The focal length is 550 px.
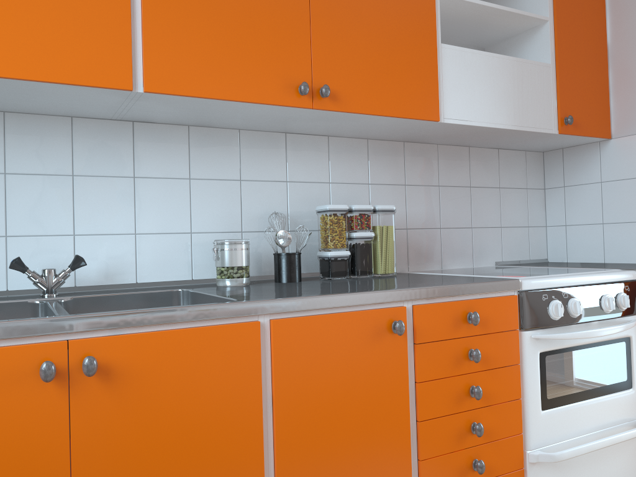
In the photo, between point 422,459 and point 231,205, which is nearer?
point 422,459

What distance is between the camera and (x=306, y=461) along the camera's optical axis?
132 cm

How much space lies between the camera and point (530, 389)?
1.69m

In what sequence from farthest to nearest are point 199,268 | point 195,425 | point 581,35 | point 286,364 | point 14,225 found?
1. point 581,35
2. point 199,268
3. point 14,225
4. point 286,364
5. point 195,425

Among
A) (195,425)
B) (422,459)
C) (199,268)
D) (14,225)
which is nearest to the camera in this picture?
(195,425)

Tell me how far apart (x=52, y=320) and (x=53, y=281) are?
54 cm

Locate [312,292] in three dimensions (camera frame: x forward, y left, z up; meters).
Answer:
(1.43, -0.03, -0.16)

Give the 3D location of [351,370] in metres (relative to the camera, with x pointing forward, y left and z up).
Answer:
(1.39, -0.13, -0.35)

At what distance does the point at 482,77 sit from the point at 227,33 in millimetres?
1023

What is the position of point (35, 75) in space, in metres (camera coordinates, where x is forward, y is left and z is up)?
(1.35, 0.65, 0.39)

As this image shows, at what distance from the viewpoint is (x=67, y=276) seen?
159cm

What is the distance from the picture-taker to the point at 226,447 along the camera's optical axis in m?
1.23

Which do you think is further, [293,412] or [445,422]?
[445,422]

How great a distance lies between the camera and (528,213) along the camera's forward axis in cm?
268

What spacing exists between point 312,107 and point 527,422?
3.84 feet

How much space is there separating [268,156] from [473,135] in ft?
2.83

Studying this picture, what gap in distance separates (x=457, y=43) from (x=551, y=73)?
45cm

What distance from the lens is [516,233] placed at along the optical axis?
2.64 metres

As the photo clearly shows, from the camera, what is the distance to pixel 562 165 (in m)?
2.65

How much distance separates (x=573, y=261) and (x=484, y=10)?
1246 millimetres

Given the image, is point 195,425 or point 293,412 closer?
point 195,425

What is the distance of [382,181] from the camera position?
2.28 meters

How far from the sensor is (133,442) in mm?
1133
